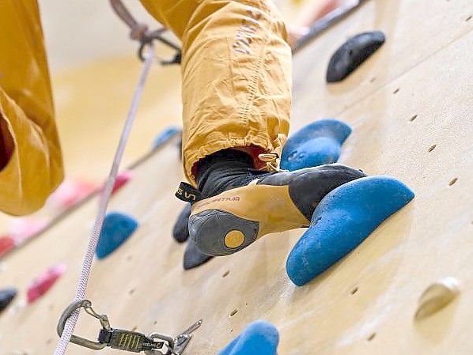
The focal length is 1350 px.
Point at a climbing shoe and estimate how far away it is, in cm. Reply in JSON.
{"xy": [253, 200], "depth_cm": 175.1}
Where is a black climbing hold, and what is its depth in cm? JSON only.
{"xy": [353, 54], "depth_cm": 241.7}
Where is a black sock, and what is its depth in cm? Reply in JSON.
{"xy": [225, 171], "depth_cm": 182.3}
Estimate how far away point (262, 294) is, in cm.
184.5
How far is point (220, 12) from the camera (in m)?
1.965
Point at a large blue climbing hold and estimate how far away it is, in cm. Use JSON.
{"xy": [345, 224], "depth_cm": 172.2}
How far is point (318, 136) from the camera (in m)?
2.146
